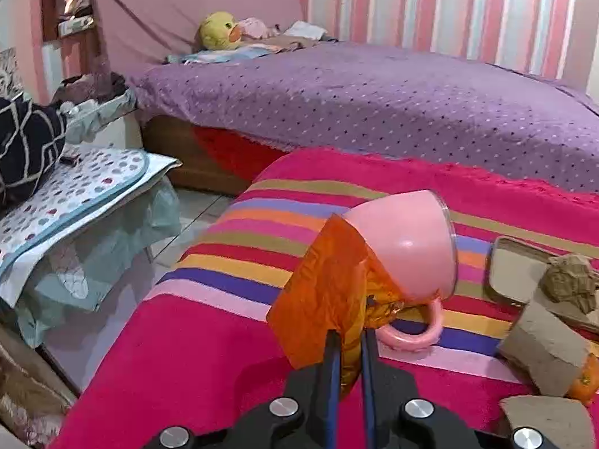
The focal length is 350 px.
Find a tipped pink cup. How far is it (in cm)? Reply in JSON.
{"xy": [407, 251], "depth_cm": 20.8}
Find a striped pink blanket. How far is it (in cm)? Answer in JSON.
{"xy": [214, 404], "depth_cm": 17.6}
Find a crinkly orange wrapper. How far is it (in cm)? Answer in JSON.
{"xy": [319, 291], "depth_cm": 13.0}
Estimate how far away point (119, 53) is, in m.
1.028
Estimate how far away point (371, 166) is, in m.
0.384
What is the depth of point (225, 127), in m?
1.055
